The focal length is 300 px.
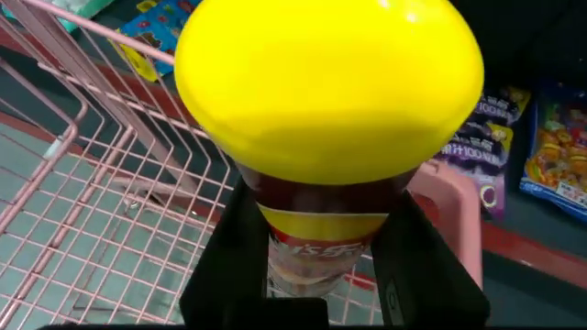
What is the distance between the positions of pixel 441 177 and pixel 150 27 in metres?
0.502

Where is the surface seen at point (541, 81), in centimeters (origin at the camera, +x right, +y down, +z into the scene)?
(41.6, -15.4, 49.7)

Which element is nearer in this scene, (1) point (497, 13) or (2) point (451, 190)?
(2) point (451, 190)

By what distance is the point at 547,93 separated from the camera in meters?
0.485

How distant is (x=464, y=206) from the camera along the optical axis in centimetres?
18.9

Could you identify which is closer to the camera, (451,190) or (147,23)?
(451,190)

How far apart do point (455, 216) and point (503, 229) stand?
0.291 metres

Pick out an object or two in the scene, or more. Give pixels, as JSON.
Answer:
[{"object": "yellow lid", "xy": [331, 82]}]

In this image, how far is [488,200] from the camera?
414 millimetres

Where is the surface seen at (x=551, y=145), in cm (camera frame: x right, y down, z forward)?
(38.3, -4.0, 44.0)

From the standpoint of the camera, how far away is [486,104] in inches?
19.17

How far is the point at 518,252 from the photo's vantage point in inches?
16.65

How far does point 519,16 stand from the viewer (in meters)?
0.447

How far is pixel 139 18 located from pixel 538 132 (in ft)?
2.159

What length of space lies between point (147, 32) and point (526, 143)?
629 mm

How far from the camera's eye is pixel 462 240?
0.180 m

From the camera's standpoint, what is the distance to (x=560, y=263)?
41.1cm

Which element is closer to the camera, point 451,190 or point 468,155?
point 451,190
